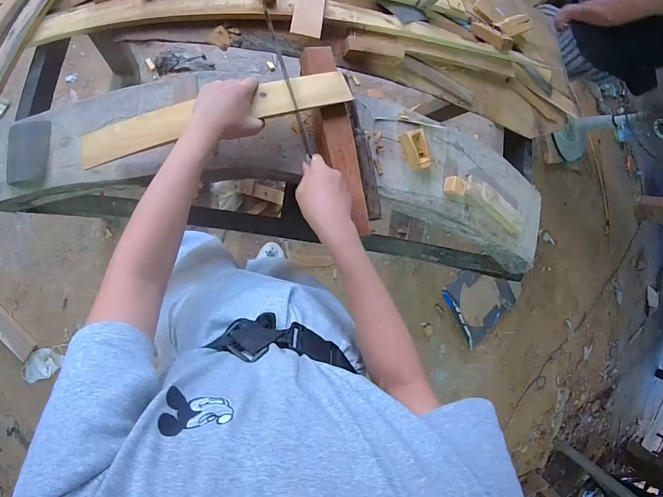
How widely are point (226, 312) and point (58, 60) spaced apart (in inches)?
25.23

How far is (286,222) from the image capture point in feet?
1.901

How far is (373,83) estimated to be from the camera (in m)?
1.292

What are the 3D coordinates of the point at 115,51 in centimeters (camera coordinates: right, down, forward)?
(-59.8, -60.1, 80.9)

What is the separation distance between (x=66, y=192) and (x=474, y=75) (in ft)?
2.712

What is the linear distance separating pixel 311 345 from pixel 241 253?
37.38 inches

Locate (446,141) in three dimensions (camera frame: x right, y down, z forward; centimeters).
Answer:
(20.9, -18.9, 60.6)

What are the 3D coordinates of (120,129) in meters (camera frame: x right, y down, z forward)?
(-0.262, -0.159, 0.387)

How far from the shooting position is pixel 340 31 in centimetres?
58.4

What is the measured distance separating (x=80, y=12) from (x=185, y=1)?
0.669 ft

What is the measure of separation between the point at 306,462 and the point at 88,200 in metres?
0.514

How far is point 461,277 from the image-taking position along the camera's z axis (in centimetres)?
153.9

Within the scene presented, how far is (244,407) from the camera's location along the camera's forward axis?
0.727ft

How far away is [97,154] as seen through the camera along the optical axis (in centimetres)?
37.4

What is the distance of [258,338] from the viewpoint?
0.343 m

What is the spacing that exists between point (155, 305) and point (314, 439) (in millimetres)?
180

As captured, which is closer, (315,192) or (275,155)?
(315,192)

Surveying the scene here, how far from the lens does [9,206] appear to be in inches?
15.91

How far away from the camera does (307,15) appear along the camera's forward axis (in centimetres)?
52.7
